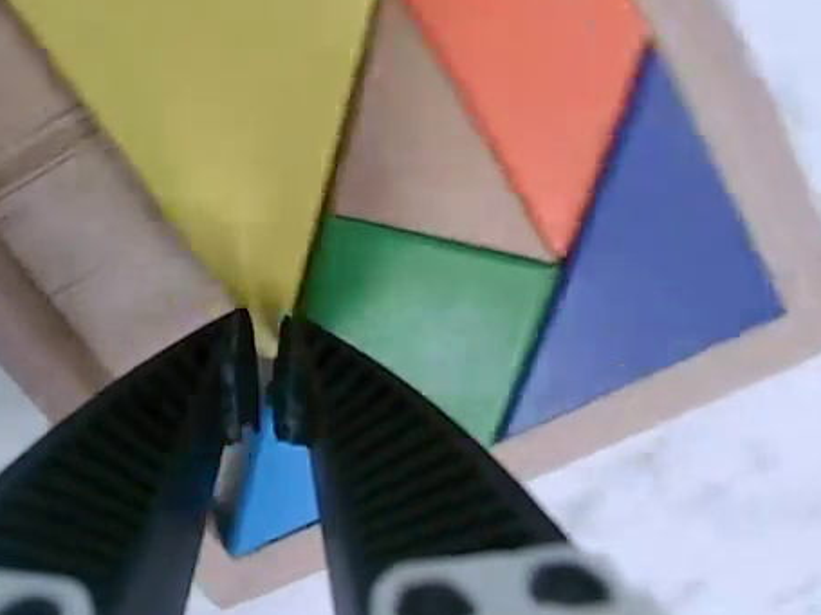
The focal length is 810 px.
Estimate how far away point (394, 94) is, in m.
0.128
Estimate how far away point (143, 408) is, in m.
0.105
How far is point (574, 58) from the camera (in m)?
0.125
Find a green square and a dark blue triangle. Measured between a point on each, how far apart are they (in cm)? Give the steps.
Green square: at (432, 314), depth ≈ 14.3 cm
Dark blue triangle: at (657, 257), depth ≈ 13.7 cm
Gap in the image plane ≈ 3.8 cm
Depth gap = 14.3 − 13.7 = 0.6 cm
Total distance = √(gap in the image plane² + depth gap²) = √(3.8² + 0.6²) = 3.8 cm
